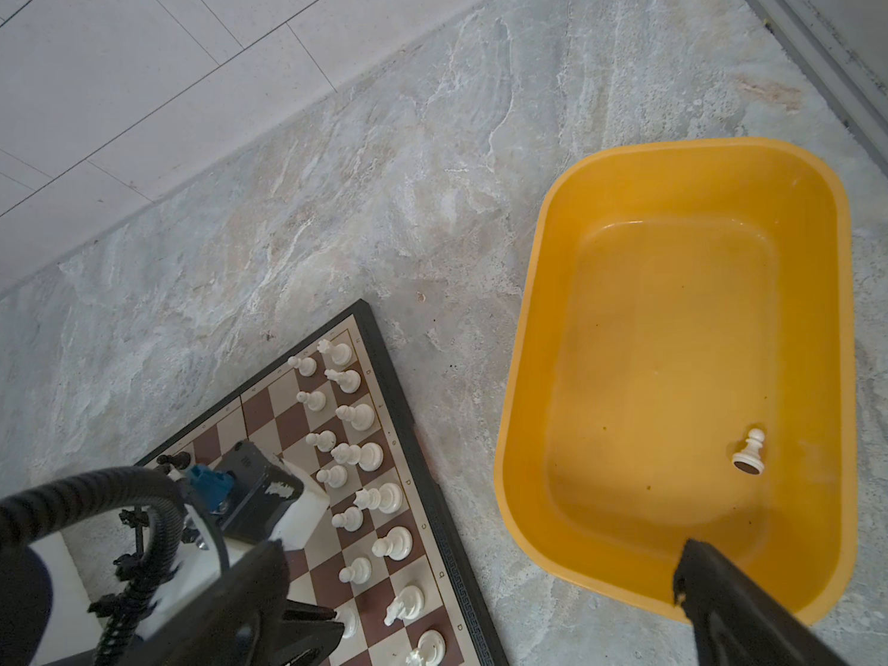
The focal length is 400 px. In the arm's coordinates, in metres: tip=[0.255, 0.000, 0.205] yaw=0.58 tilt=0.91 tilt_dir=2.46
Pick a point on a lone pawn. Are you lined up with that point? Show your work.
Lone pawn: pixel (750, 452)
Spot straight below the gripper: (581, 528)
Gap right in the picture ≈ 0.104 m
Gap up in the picture ≈ 0.040 m
Picture right, in the arm's axes = (cos(yaw), sin(yaw)) = (cos(0.58), sin(0.58)) = (0.836, 0.548)
Picture up, in the arm's axes = (-sin(yaw), cos(yaw)) = (-0.548, 0.836)
Move = gap right · picture right + gap up · picture up = 0.104 · (0.836, 0.548) + 0.040 · (-0.548, 0.836) = (0.065, 0.090) m
New position = tip + move = (0.255, 0.000) + (0.065, 0.090) = (0.320, 0.090) m
Distance to move = √(0.065² + 0.090²) = 0.111 m
Lined up (within 0.02 m)? 0.111 ≥ 0.02, so no
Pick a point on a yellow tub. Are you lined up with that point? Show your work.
Yellow tub: pixel (690, 155)
Spot straight below the gripper: (581, 528)
Gap right in the picture ≈ 0.095 m
Gap up in the picture ≈ 0.204 m
Picture right, in the arm's axes = (cos(yaw), sin(yaw)) = (cos(0.58), sin(0.58)) = (0.836, 0.548)
Picture up, in the arm's axes = (-sin(yaw), cos(yaw)) = (-0.548, 0.836)
Move = gap right · picture right + gap up · picture up = 0.095 · (0.836, 0.548) + 0.204 · (-0.548, 0.836) = (-0.032, 0.223) m
New position = tip + move = (0.255, 0.000) + (-0.032, 0.223) = (0.223, 0.223) m
Distance to move = √((-0.032)² + 0.223²) = 0.225 m
Lined up (within 0.02 m)? 0.225 ≥ 0.02, so no
